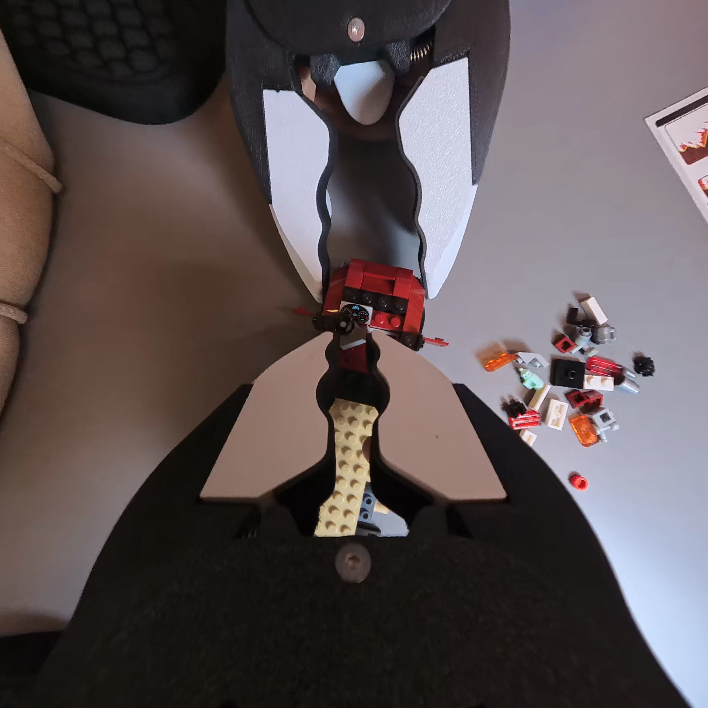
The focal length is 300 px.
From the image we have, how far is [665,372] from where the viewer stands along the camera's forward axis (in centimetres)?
17.4

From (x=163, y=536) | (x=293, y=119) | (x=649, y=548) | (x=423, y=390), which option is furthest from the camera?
(x=649, y=548)

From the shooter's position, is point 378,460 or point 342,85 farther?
point 342,85

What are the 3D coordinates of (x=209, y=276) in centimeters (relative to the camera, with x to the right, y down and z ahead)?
(-9.3, -5.0, 19.1)

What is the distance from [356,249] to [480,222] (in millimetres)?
79

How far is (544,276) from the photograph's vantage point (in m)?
0.181

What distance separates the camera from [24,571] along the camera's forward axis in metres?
0.185

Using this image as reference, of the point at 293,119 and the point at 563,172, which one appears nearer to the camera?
the point at 293,119

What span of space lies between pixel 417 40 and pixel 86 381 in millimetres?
249

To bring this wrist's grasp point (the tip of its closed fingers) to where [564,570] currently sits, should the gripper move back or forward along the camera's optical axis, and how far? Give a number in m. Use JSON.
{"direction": "back", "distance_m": 0.092}

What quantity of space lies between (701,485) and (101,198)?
0.409 meters

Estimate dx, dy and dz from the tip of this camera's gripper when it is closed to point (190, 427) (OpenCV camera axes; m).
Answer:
(-0.102, 0.054, 0.042)

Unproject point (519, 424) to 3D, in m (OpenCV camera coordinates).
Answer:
(0.096, 0.041, 0.174)

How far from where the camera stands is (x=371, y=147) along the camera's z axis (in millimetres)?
191

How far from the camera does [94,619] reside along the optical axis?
1.83 inches

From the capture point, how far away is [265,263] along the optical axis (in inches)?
7.49

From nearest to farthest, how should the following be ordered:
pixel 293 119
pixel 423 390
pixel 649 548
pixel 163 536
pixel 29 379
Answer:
1. pixel 163 536
2. pixel 423 390
3. pixel 293 119
4. pixel 649 548
5. pixel 29 379

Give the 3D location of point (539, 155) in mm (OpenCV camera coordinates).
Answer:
(116, -124, 185)

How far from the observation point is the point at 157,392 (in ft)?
0.618

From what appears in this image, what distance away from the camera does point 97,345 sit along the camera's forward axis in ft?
0.629

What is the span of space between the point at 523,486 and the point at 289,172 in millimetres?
142

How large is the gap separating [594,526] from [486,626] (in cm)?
18.6

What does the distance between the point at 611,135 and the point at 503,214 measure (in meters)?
0.083

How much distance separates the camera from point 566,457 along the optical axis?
0.175m

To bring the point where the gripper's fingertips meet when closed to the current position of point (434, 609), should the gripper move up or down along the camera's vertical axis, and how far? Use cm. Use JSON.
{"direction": "down", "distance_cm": 4.6}

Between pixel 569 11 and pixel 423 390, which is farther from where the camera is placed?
pixel 569 11

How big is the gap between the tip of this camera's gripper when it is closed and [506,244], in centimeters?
11.8
